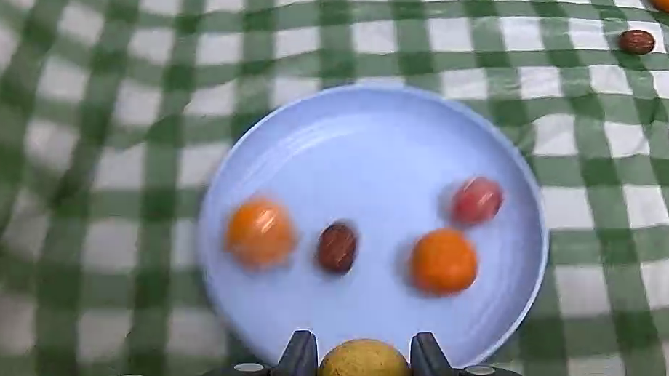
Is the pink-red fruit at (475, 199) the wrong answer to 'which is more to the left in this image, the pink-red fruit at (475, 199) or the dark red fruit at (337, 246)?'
yes
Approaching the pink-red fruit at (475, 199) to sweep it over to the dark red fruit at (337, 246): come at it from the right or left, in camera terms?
right
